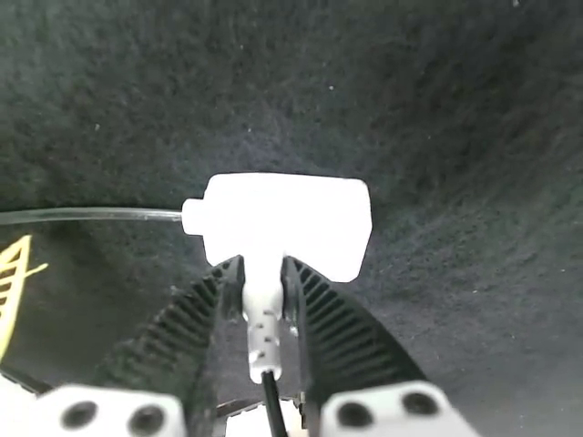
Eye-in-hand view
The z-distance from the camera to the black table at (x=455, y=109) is 11 cm.
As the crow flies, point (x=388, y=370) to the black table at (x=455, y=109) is 7 cm.
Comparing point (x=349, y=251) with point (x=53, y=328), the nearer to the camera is point (x=349, y=251).
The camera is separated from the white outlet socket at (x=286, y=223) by 13 cm.
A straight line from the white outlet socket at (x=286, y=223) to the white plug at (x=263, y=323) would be 3 cm long.
